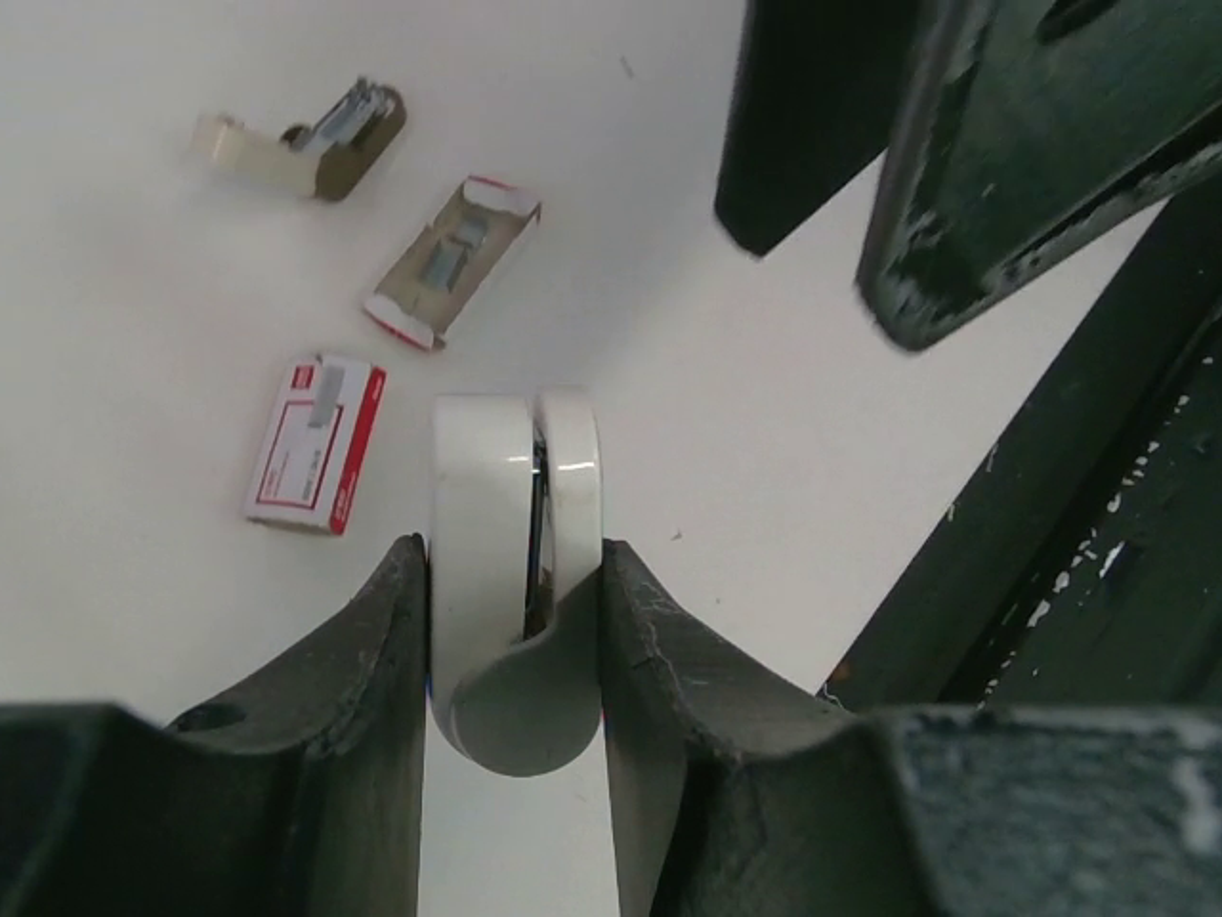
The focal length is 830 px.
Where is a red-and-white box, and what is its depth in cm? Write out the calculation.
Position in the image: (314, 449)
Edges: (292, 526), (337, 358)
Size in pixels = √((337 − 292)² + (526 − 358)²) = 174 px
Physical size ≈ 6.7 cm
Distance from the camera = focal length × physical size / size in pixels = 830 × 6.7 / 174 = 32.0 cm
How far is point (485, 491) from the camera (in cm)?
12.8
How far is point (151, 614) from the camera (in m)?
0.314
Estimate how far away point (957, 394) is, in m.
0.302
